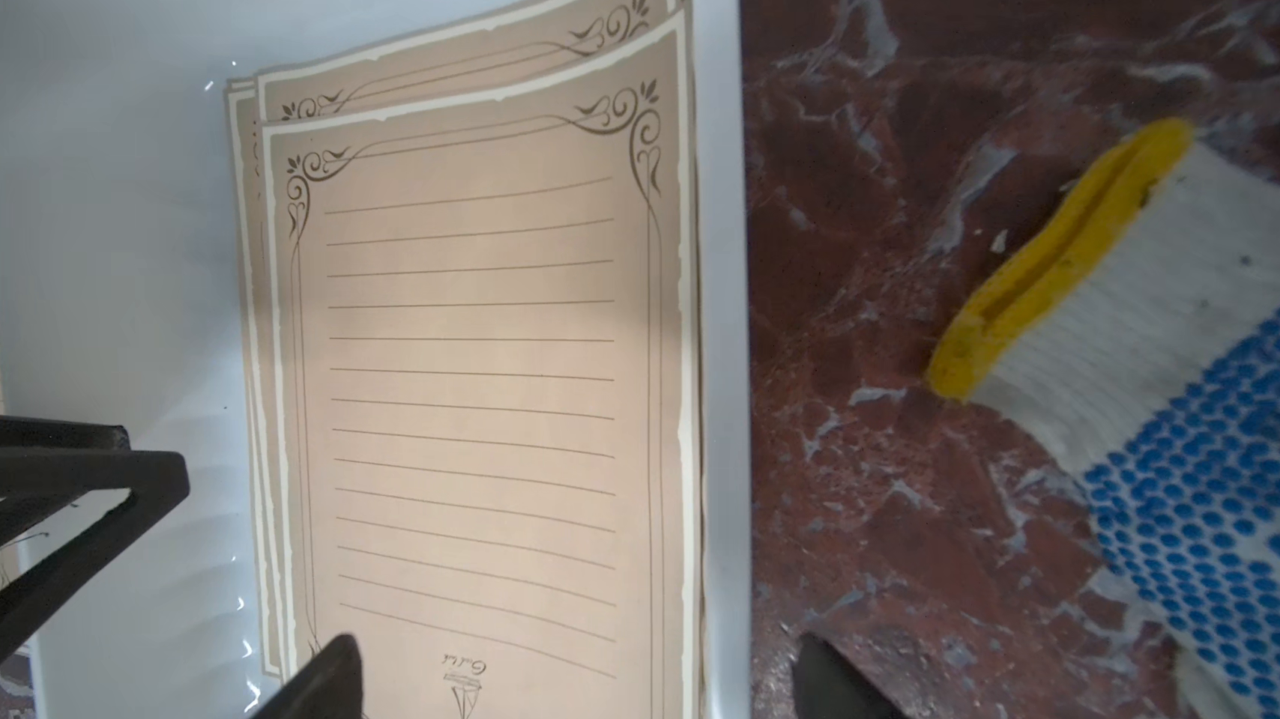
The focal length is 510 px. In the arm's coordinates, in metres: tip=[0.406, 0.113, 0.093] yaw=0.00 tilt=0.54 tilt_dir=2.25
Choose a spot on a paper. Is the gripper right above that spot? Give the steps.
Paper: at (482, 261)
Going straight down, the gripper lands at: (659, 520)
Error right in the picture ≈ -0.066 m
Error up in the picture ≈ 0.082 m
Picture right, in the arm's axes = (cos(yaw), sin(yaw)) = (cos(0.00), sin(0.00)) = (1.000, 0.000)
Picture up, in the arm's axes = (-sin(yaw), cos(yaw)) = (0.000, 1.000)
Move = error right × picture right + error up × picture up = -0.066 × (1.000, 0.000) + 0.082 × (0.000, 1.000) = (-0.066, 0.082) m
New position = tip + move = (0.406, 0.113) + (-0.066, 0.082) = (0.340, 0.195) m
Length of the move = √((-0.066)² + 0.082²) = 0.105 m
Lined up (within 0.02 m)? 0.105 ≥ 0.02, so no
